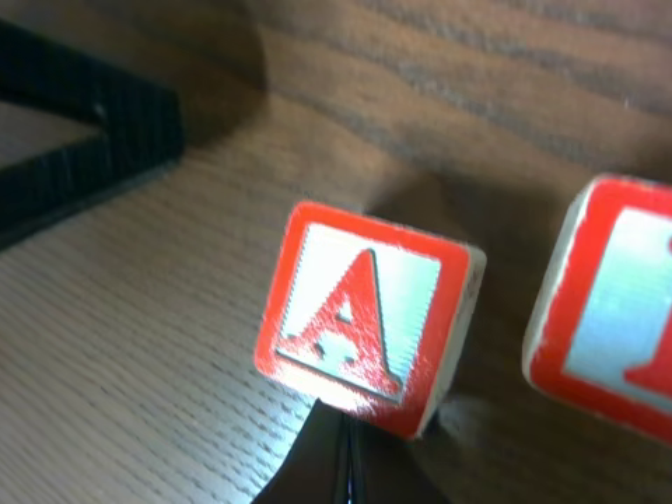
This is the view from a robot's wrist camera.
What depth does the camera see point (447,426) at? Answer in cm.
It's 9.1cm away.
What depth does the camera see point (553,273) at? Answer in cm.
It's 6.1cm away.
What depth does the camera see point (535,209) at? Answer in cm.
It's 8.6cm away.
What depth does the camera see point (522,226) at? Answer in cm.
It's 8.7cm away.
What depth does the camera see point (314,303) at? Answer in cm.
It's 7.1cm away.
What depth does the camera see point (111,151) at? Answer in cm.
It's 8.8cm away.
